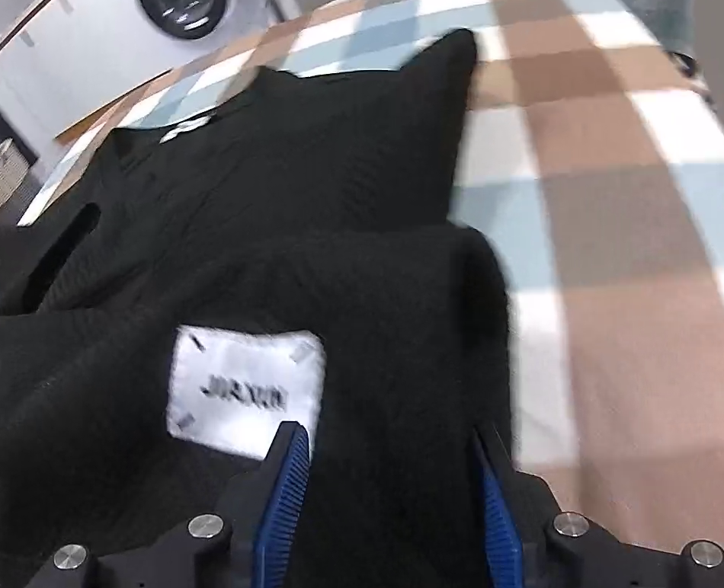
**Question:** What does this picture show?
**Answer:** It shows a robot gripper over a dark piece of clothing laid out on a checkered cloth.

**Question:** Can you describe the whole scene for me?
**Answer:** A black garment lies spread over a surface covered with a brown, blue and white checked cloth, and a white patch with dark lettering is attached to it. Two gripper fingers with blue inner pads reach in from the bottom of the view. In the background there is a white front-loading appliance with a round dark door.

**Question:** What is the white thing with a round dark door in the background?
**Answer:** It looks like a front-loading washing machine or dryer.

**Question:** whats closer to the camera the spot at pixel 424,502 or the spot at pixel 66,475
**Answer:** Looks like the spot at pixel 424,502.

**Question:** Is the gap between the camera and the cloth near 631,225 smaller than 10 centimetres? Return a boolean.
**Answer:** False

